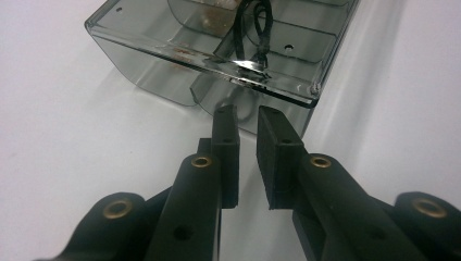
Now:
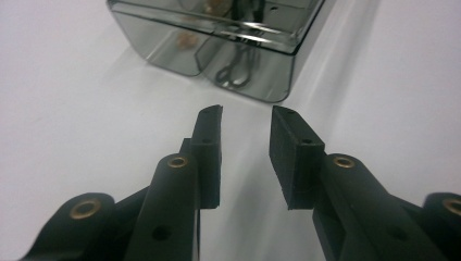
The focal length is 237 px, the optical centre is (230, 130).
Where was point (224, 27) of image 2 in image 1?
[224, 66]
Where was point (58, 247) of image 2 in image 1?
on the gripper
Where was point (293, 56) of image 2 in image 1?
[311, 108]
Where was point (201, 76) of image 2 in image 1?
[198, 107]
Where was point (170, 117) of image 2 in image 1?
[162, 158]
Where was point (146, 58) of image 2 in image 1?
[134, 82]
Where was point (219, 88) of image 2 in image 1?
hidden
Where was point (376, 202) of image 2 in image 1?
on the gripper
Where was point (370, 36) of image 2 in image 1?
[392, 58]
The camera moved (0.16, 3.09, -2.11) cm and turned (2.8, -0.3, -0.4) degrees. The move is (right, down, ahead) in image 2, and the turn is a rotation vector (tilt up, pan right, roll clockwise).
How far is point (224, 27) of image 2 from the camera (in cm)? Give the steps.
Match in image 1: (224, 66)
Lens distortion: small
With the camera's turn undone = (224, 66) rotated by (-2.8, 0.3, 0.4) degrees = (226, 78)
Disparity in y = 78 - 27 = 51 px
Pixels from centre = 78 - 130 = -52 px
Depth = (focal length * move down - pixels from centre * move ahead) / disparity = (237 * 3.09 - (-52) * (-2.11)) / 51 = (732.33 - 109.72) / 51 = 622.61 / 51 = 12.2 cm
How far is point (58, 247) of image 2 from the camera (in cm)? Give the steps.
Match in image 1: it moves with the camera, so can't triangulate
Depth ~ 4.9 cm
